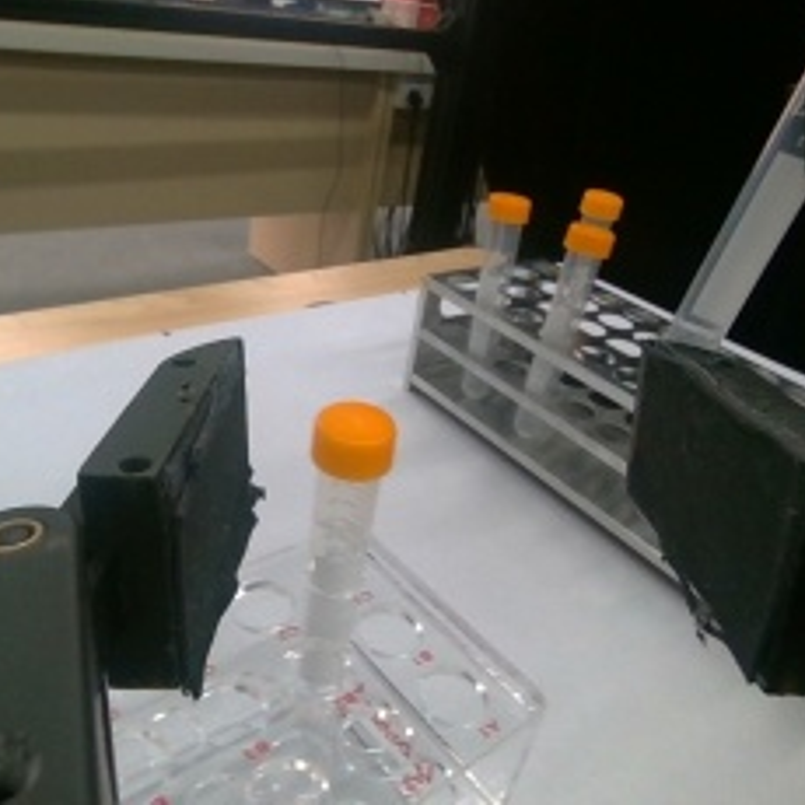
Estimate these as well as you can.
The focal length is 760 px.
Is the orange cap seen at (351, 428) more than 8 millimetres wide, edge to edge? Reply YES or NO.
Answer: YES
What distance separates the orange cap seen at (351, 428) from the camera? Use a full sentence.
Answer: From the look of it, the orange cap seen at (351, 428) is 186 millimetres from the camera.
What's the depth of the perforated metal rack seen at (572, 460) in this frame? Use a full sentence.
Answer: Relative to the camera, the perforated metal rack seen at (572, 460) sits at a depth of 377 millimetres.
